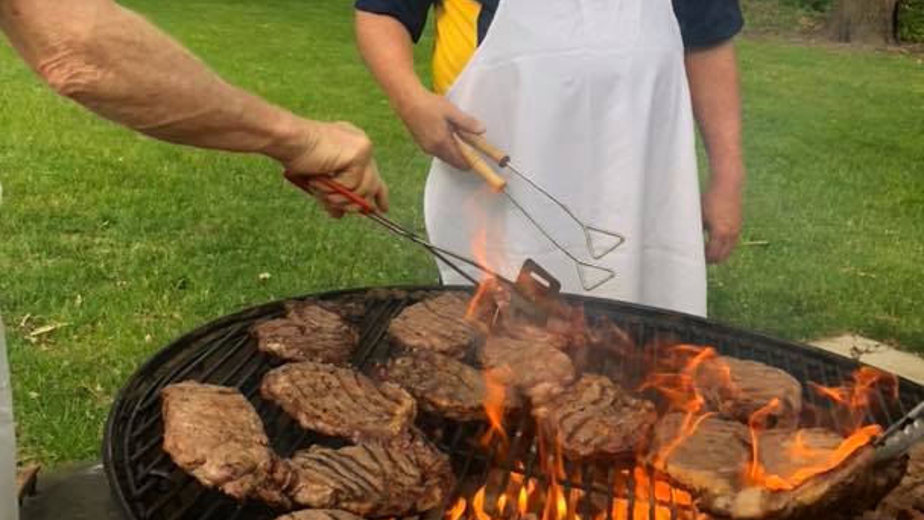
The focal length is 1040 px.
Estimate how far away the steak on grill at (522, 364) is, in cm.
233.4
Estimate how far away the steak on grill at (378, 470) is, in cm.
188.8
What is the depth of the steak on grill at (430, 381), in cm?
224.4
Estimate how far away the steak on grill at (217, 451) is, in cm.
189.9
